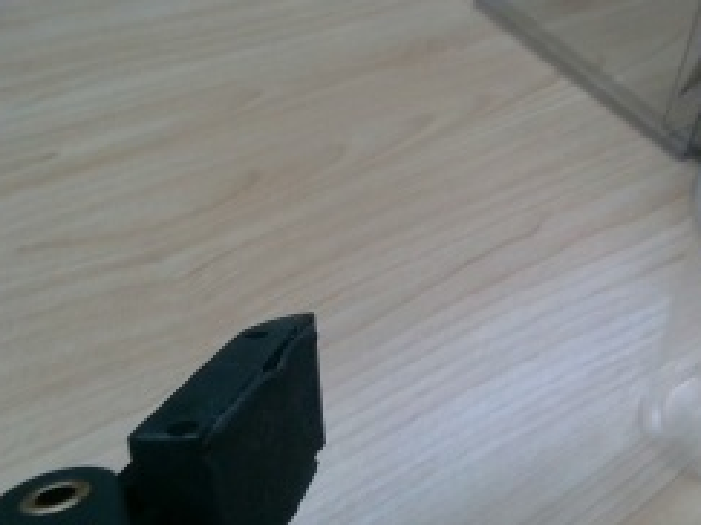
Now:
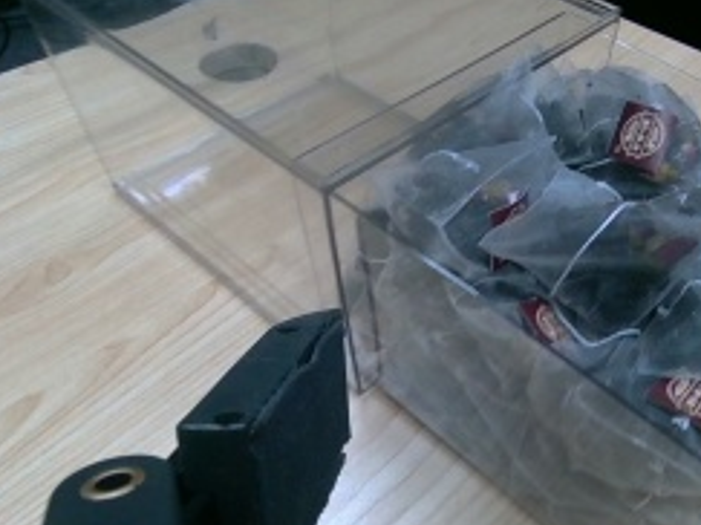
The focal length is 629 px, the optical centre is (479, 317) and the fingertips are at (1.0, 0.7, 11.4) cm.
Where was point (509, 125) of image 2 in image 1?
out of view
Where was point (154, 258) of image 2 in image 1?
[509, 50]
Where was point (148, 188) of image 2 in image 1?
[509, 3]
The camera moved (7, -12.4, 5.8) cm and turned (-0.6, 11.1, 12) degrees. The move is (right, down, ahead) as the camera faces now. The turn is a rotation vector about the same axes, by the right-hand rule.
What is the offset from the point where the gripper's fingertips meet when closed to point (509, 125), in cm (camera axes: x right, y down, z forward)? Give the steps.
Match in image 1: out of view, so can't triangulate
Depth ≈ 20.7 cm
Right of the camera = (x - centre x) * depth / focal length = (509 - 479) * 20.7 / 629 = 1.0 cm
Down from the camera = (y - centre y) * depth / focal length = (125 - 317) * 20.7 / 629 = -6.3 cm
Offset = (right, down, depth) - fingertips = (1.0, -6.3, 20.7) - (1.0, 0.7, 11.4) = (0.0, -7.0, 9.3) cm
Between the fingers? no
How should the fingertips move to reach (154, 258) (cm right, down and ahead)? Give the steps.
Match in image 1: (509, 50)
Lens distortion: small
With the camera's turn undone = (509, 50) rotated by (0.6, -11.1, -12) degrees = (329, 50)
Parallax in y = 50 - 258 = -208 px
Pixels from centre = 50 - 317 = -267 px
Depth = (focal length * move down - pixels from centre * move ahead) / parallax = (629 * (-12.4) - (-267) * 5.8) / (-208) = (-7799.6 - (-1548.6)) / (-208) = -6251 / (-208) = 30.1 cm
Right of the camera = (x - centre x) * depth / focal length = (154 - 479) * 30.1 / 629 = -15.6 cm
Down from the camera = (y - centre y) * depth / focal length = (258 - 317) * 30.1 / 629 = -2.8 cm
Offset = (right, down, depth) - fingertips = (-15.6, -2.8, 30.1) - (1.0, 0.7, 11.4) = (-16.6, -3.5, 18.7) cm
Between the fingers? no
